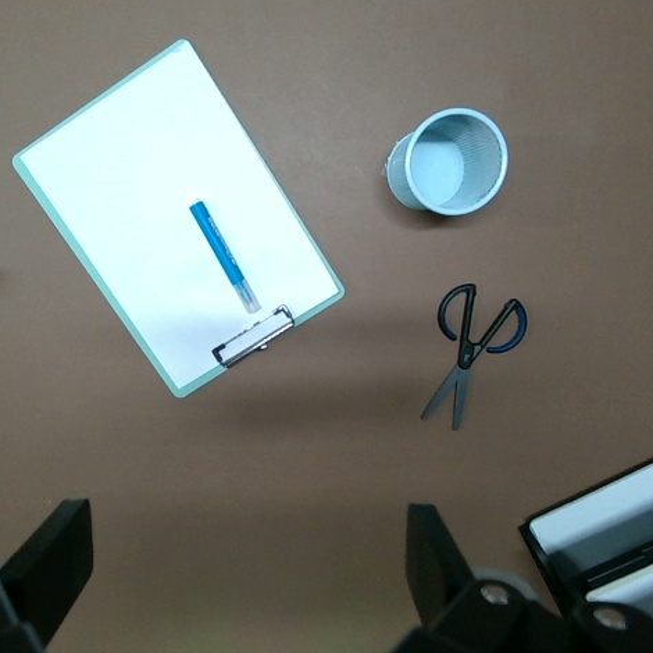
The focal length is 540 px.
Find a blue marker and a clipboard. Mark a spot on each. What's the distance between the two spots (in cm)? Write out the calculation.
Blue marker: pixel (200, 214), depth: about 55.2 cm
Clipboard: pixel (157, 145), depth: about 55.4 cm
Difference across the image: about 8.5 cm
Depth difference = 55.4 - 55.2 = 0.2 cm
Straight-line distance = sqrt(difference across the image^2 + depth difference^2) = sqrt(8.5^2 + 0.2^2) = 8.5 cm
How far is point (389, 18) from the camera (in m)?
0.53
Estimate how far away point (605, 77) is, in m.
0.54
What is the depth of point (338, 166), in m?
0.56
